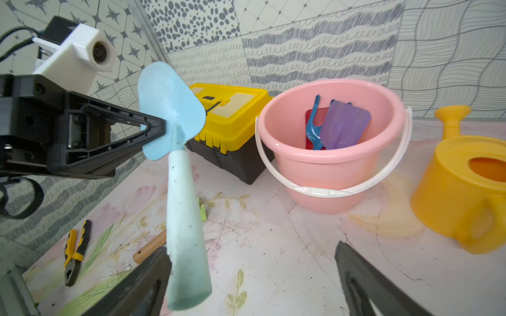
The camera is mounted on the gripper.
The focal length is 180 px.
If every pixel's y is replaced by the image height minus y, which side of the purple scoop at (346,120) does the light-blue trowel at (167,100) land on, right or left? left
If the purple scoop at (346,120)'s image x-coordinate (increasing rightward) were mistakenly reported using the yellow watering can at (459,195)'s, would the value be too large or too small? too large
Splitting the image with a vertical line between the yellow watering can at (459,195) and the light-blue trowel at (167,100), is the light-blue trowel at (167,100) in the right or left part? left
Lowering the maximum range of a depth filter until one of the light-blue trowel at (167,100) or the purple scoop at (346,120) is dropped, which goes first? the purple scoop
